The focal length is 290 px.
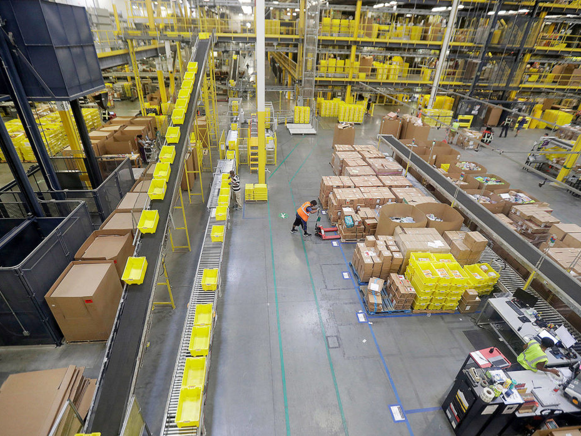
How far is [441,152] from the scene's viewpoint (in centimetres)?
1265

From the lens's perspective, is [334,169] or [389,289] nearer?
[389,289]

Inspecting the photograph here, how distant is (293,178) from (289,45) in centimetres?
1350

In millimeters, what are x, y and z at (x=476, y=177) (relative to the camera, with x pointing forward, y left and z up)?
(11168, -7236, 1577)

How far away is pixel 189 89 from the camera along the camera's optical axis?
8.89 meters

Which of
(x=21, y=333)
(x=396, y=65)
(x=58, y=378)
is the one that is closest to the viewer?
(x=58, y=378)

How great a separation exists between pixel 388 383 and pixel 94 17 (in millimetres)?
21293

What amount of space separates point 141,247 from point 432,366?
6037 millimetres

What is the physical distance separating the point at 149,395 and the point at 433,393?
17.1ft

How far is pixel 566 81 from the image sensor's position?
75.9 feet

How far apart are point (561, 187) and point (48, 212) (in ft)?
66.4

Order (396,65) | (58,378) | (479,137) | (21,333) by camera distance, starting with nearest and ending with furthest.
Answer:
(58,378) < (21,333) < (479,137) < (396,65)

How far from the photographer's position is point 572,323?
20.5 feet

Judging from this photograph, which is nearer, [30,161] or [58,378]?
[58,378]

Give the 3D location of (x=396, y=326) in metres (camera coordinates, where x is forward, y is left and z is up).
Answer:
(6.71, -2.46, -2.51)

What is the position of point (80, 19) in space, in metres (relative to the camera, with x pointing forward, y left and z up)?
(7.67, 5.37, 5.09)

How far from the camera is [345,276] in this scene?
7999mm

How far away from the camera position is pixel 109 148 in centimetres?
1283

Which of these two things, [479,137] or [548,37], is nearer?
[479,137]

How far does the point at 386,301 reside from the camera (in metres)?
7.12

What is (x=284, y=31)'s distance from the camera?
69.9 feet

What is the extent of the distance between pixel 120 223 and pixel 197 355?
14.3ft

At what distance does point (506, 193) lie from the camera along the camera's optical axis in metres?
9.86
